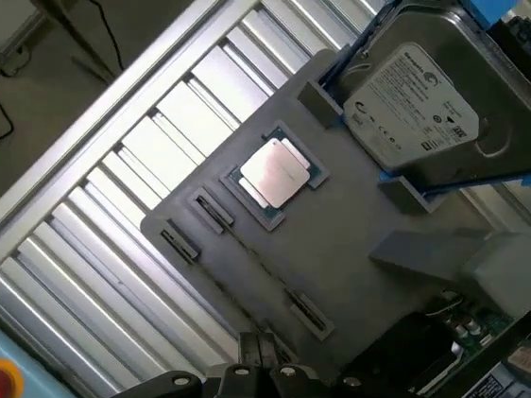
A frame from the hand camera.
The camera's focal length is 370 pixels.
(1) If the hard drive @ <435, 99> were exchanged with the square silver processor chip @ <276, 172>, would the hard drive have to travel rightward in the camera's view? Return JSON.
Solution: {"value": "no"}
(2) Tap the square silver processor chip @ <276, 172> on its side farthest from the hard drive. Does it scoot right or left as the camera sees it? Return JSON.
Solution: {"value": "right"}
(3) A curtain is lowered over the photo from its top edge. Which of the square silver processor chip @ <276, 172> or the hard drive gets covered first? Return JSON.
Solution: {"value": "the hard drive"}
